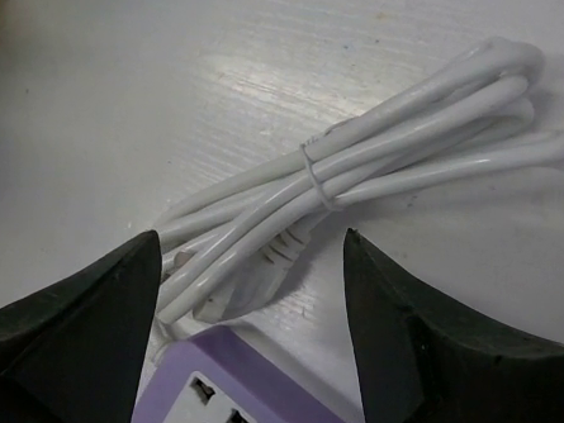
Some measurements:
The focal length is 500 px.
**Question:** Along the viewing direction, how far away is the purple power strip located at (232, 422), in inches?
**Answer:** The camera is 7.7 inches from the purple power strip located at (232, 422).

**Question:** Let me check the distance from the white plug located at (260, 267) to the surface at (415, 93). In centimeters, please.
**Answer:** Best guess: 8.8 centimeters.

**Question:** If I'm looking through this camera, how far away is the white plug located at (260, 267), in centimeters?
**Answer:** About 19.8 centimeters from the camera.

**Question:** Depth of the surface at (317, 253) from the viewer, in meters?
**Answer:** Its depth is about 0.214 meters.

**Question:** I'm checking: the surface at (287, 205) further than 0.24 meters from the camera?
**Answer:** no

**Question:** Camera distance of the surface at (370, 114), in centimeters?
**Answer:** The camera is 16.9 centimeters from the surface at (370, 114).

